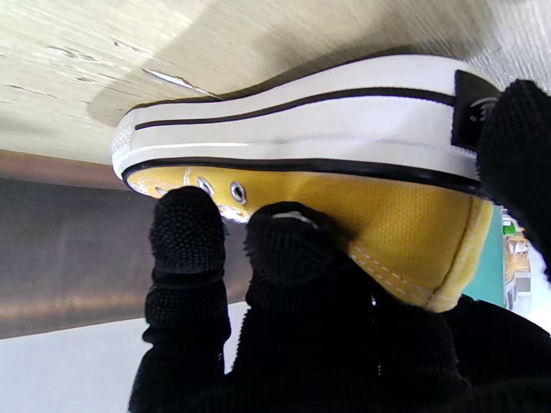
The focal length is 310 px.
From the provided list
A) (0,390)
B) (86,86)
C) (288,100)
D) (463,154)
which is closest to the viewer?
(463,154)

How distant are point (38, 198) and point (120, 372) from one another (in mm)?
263

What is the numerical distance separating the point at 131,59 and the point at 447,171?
0.118 metres

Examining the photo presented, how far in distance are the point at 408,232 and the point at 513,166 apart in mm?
31

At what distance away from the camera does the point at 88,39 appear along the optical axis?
0.111 metres

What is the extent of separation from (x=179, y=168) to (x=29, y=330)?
1.336 feet

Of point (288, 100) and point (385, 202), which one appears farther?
point (288, 100)

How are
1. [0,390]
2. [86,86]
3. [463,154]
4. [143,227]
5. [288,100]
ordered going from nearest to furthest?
[463,154] < [288,100] < [86,86] < [0,390] < [143,227]

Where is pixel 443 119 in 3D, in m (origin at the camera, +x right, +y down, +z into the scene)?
(0.044, -0.023, 0.077)

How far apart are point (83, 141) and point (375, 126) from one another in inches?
11.26

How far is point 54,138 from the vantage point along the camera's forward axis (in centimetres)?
29.5

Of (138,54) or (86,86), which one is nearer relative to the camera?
(138,54)

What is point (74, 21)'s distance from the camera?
0.333 feet

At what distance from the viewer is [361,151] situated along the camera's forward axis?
86 millimetres

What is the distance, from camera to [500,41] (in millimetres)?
84

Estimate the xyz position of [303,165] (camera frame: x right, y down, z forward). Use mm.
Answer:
(9, -13, 100)

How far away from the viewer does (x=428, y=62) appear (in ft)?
0.263

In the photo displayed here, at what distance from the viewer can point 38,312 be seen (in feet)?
1.389

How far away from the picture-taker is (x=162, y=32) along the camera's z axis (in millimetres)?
103

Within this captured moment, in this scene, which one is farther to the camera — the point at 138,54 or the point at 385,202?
the point at 138,54

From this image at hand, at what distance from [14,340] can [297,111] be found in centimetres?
47.9

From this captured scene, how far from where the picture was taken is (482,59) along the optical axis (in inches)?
3.69

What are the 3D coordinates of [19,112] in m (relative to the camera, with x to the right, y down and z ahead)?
(-0.158, -0.058, 0.213)
